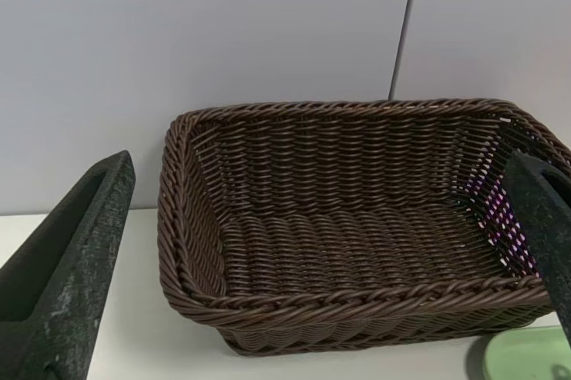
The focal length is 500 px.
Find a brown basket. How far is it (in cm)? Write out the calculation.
Location: (342, 242)
Edge pixels: (382, 103), (398, 342)
Size in the image = √((398 - 382)² + (342 - 103)²) = 240 px
True size ≈ 18.7 cm
Depth = focal length × true size / size in the image = 500 × 18.7 / 240 = 39.0 cm
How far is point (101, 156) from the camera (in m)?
0.429
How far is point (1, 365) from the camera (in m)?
0.065
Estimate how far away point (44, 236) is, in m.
0.087
